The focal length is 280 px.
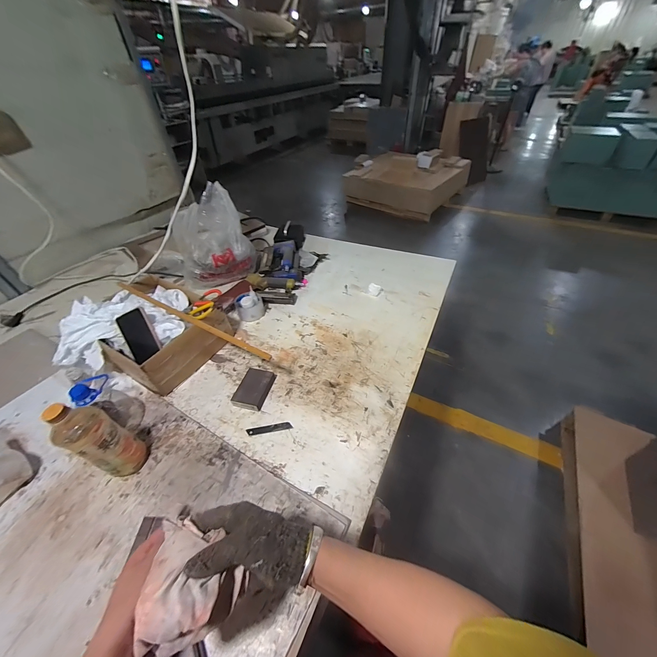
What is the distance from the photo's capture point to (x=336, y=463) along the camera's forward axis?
567 mm

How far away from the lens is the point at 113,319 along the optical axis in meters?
0.741

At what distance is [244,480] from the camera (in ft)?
1.786

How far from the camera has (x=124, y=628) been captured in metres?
0.292

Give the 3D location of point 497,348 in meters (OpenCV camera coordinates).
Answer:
(1.315, 0.159, 2.177)

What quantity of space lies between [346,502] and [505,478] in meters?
1.177

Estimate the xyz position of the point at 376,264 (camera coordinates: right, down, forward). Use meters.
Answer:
(0.193, -0.257, 1.125)

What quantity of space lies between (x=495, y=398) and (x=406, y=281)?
1.252 meters

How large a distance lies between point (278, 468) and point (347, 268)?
784mm

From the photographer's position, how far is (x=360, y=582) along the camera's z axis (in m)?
0.292

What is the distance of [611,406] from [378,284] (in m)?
1.903

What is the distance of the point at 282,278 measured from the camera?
3.476ft

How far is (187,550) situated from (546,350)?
259.9cm

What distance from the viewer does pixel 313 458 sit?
1.905 ft

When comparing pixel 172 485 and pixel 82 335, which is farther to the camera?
pixel 82 335

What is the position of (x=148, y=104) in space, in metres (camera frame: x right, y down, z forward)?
(-0.796, -0.989, 1.234)

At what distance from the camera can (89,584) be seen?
0.449 m

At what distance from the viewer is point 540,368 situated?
6.613 feet

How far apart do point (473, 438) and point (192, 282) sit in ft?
4.989

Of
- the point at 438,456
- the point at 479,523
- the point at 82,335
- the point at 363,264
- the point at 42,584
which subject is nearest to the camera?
the point at 42,584

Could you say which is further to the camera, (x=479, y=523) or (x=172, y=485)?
(x=479, y=523)

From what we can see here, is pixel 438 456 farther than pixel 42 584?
Yes

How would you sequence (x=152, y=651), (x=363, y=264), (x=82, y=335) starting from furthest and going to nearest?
(x=363, y=264) > (x=82, y=335) > (x=152, y=651)
